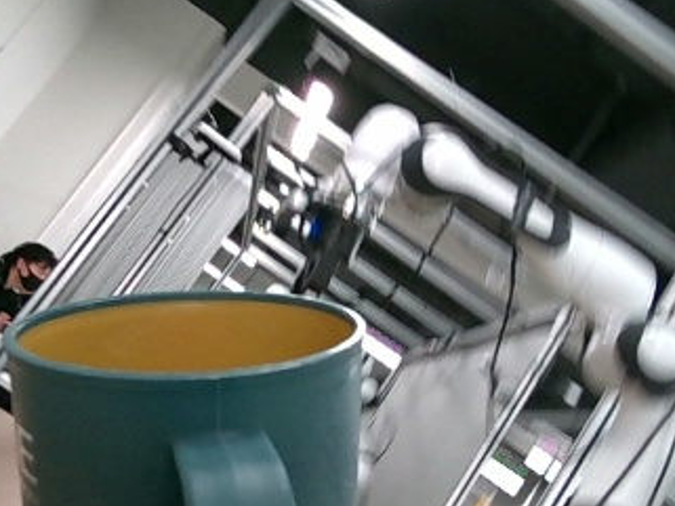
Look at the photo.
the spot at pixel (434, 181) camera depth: 1165mm
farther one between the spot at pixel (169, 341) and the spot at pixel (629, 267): The spot at pixel (629, 267)
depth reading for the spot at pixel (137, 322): 202mm
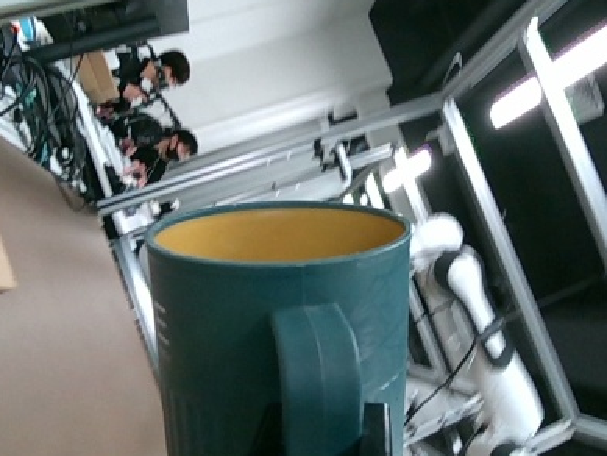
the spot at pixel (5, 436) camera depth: 676mm
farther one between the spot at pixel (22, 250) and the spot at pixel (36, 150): The spot at pixel (36, 150)
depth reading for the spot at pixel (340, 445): 129mm
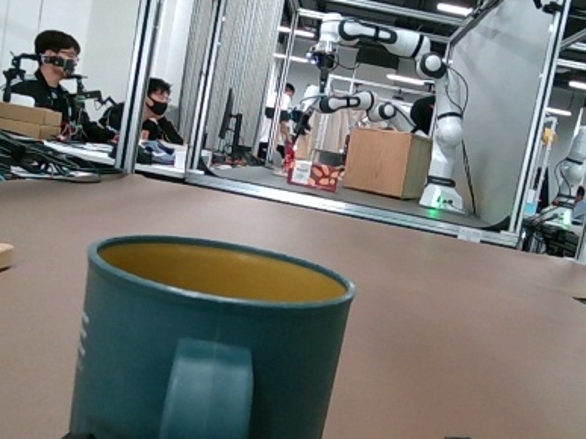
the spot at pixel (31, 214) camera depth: 720mm
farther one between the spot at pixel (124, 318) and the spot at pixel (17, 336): The spot at pixel (17, 336)
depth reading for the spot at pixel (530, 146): 2077mm
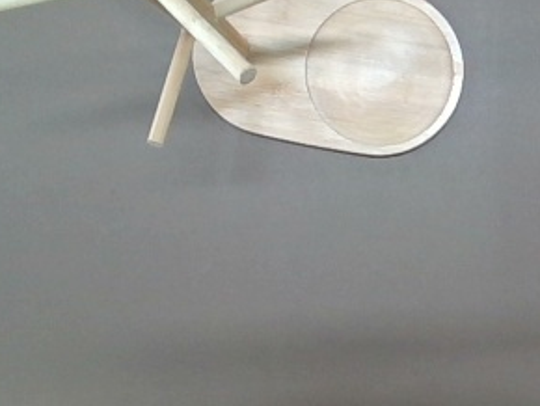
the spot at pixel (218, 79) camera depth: 599mm
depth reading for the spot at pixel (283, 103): 591mm
